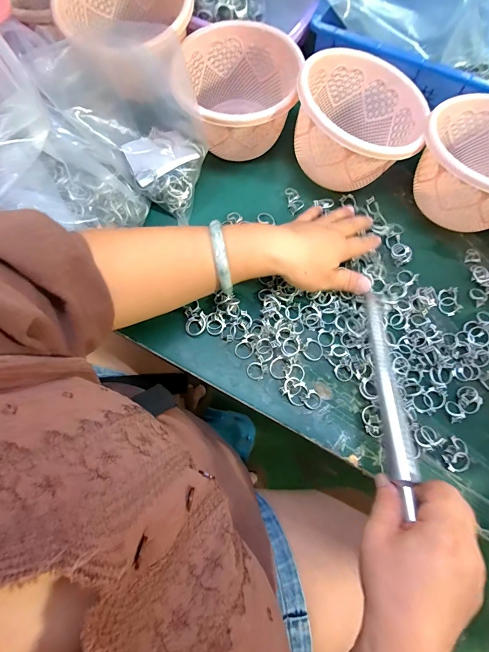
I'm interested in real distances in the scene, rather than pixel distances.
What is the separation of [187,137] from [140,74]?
0.088m

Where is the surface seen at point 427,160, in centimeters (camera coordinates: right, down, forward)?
(20.0, -18.1, 34.9)

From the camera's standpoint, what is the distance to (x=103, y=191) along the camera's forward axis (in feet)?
1.141

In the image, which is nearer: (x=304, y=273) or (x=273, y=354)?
(x=304, y=273)

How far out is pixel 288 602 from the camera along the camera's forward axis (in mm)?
373

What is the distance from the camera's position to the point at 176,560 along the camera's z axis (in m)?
0.170

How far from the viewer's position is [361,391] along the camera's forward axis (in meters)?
0.320

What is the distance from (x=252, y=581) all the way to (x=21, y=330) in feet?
0.676

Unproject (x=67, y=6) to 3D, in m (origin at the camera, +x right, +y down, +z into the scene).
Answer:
(-0.212, -0.384, 0.383)

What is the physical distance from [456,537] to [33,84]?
484 mm

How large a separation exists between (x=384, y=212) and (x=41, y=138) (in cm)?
39.6

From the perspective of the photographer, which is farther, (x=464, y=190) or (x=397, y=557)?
(x=464, y=190)

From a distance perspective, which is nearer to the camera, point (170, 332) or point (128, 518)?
point (128, 518)

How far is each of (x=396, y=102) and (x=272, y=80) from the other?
0.157 meters

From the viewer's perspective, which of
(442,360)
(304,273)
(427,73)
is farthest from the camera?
(427,73)

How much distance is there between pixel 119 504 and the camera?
14.4 centimetres

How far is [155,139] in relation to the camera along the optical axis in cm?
37.4

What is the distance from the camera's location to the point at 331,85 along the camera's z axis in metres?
0.385

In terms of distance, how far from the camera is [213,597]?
6.55 inches

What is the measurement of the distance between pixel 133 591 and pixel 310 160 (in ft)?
1.304

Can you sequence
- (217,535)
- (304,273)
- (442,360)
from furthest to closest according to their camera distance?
(442,360) > (304,273) > (217,535)

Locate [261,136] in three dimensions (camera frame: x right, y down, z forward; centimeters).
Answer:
(2.0, -22.2, 37.3)

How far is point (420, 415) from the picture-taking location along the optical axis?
31.8 centimetres
